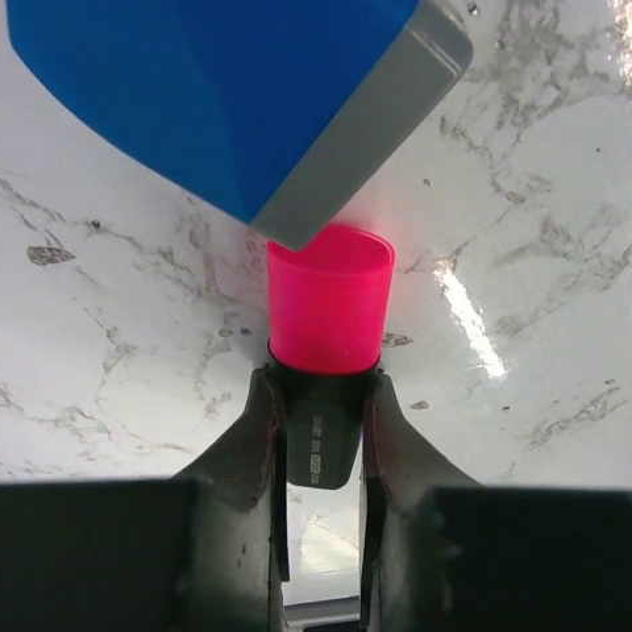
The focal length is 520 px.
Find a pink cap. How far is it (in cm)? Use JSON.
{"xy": [327, 289], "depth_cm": 10.5}
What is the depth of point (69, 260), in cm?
11.9
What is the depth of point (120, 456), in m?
0.19
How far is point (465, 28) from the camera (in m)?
0.08
